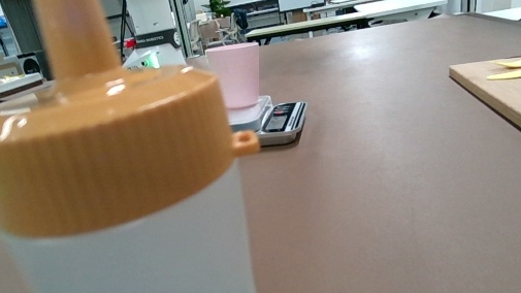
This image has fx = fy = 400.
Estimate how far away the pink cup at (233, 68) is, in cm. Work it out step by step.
Real size ≈ 8.5 cm
Endpoints: (231, 45), (239, 108)
Size in pixels = √((239 - 231)² + (108 - 45)²) = 64 px
Distance from the camera = focal length × real size / size in pixels = 400 × 8.5 / 64 = 53.1 cm
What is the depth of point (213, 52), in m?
0.535
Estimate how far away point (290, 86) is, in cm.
82.9
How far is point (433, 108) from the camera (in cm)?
53.6
